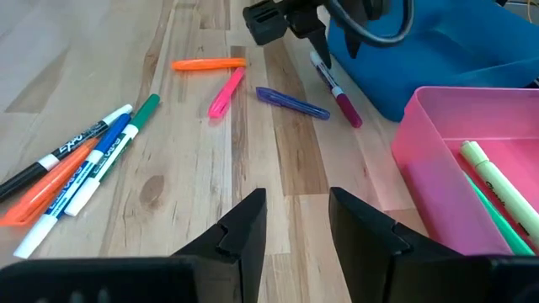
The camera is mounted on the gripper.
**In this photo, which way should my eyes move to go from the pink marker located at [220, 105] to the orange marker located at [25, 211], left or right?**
left

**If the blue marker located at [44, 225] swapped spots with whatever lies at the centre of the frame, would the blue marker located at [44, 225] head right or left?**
right

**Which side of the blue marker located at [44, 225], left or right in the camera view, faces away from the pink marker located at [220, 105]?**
left

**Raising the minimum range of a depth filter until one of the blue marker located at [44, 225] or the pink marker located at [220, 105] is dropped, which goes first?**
the blue marker

